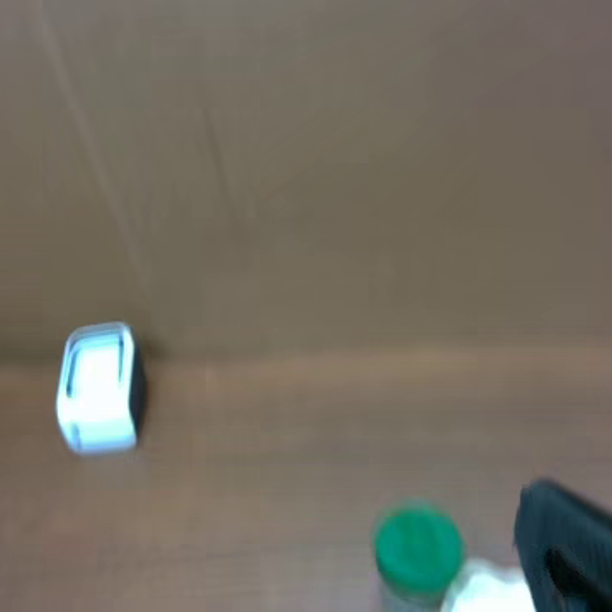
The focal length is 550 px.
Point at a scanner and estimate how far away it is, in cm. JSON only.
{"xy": [99, 390], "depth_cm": 65.9}
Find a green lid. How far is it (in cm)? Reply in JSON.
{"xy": [417, 548], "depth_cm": 40.9}
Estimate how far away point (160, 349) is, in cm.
79.2
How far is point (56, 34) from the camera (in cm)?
54.4
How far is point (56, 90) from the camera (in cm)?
58.1
